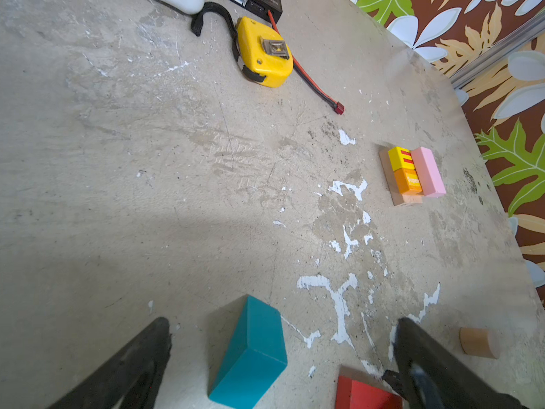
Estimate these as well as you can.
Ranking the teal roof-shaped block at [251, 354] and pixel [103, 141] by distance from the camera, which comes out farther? pixel [103, 141]
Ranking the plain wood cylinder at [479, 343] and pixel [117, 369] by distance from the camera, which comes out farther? the plain wood cylinder at [479, 343]
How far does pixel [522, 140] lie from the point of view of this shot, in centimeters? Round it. roughly 57 cm
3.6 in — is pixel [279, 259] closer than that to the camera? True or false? false
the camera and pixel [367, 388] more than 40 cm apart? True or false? false
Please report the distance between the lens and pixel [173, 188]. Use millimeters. roughly 163 mm
